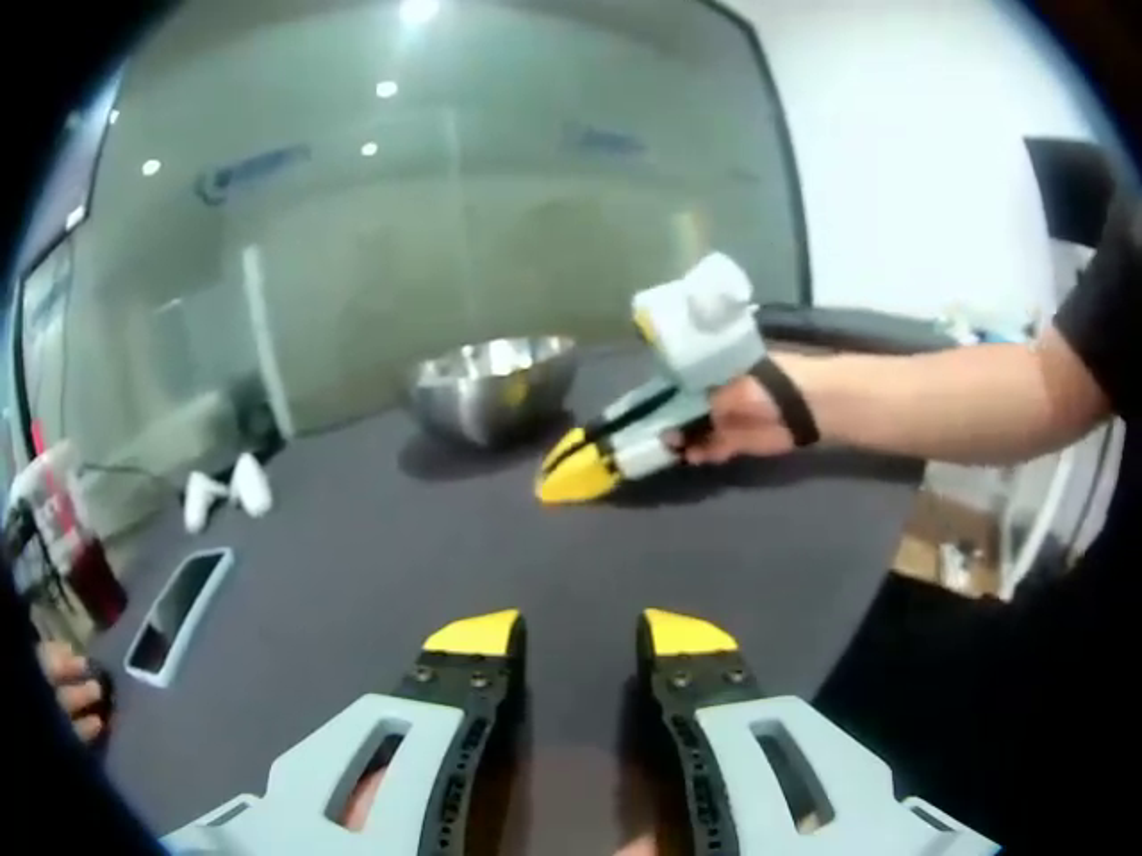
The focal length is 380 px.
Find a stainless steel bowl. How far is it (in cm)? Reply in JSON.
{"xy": [486, 393], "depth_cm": 30.8}
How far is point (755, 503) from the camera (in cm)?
23.9
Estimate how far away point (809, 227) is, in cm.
104.7
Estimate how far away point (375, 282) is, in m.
0.573
